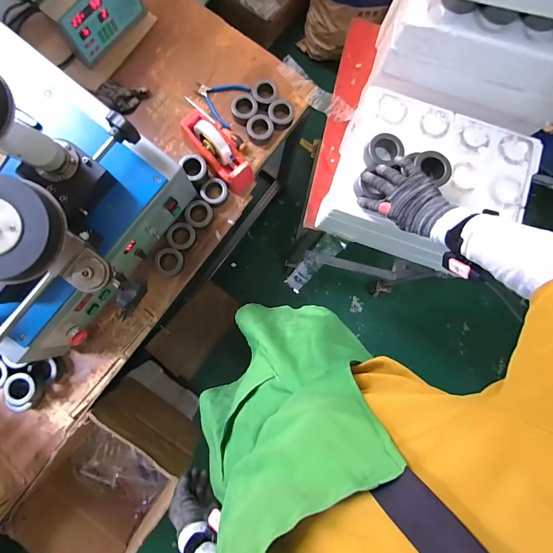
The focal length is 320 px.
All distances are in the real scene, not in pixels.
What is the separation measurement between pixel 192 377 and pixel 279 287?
0.541 metres

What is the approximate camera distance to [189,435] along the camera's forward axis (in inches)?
36.82

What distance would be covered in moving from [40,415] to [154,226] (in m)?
0.513

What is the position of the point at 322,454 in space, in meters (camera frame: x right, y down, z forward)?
(0.035, 0.140, 0.264)

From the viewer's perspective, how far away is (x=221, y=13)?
4.628ft

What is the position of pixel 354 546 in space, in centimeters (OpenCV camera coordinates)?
(4.7, 16.6, 21.0)

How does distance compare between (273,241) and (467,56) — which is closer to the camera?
(467,56)

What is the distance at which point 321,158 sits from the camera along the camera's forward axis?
0.810 metres

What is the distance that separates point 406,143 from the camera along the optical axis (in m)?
0.654

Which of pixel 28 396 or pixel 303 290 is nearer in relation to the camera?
pixel 28 396

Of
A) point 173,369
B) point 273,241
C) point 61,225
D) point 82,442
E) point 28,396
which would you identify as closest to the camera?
point 61,225

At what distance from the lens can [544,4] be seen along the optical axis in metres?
0.509

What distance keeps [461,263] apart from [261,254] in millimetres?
1039

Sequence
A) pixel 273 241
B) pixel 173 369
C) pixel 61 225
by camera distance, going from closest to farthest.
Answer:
pixel 61 225 → pixel 173 369 → pixel 273 241

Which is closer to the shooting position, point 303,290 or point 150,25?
point 150,25

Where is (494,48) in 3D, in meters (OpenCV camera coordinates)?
(0.385, -0.407, 0.576)

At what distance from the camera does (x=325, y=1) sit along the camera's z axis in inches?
50.39

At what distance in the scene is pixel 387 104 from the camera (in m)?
0.657

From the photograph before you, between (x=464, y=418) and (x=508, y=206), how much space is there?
593mm

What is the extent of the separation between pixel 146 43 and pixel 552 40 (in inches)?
36.21

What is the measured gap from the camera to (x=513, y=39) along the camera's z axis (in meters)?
0.564

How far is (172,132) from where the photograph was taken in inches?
32.10

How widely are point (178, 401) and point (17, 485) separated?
1.708 feet
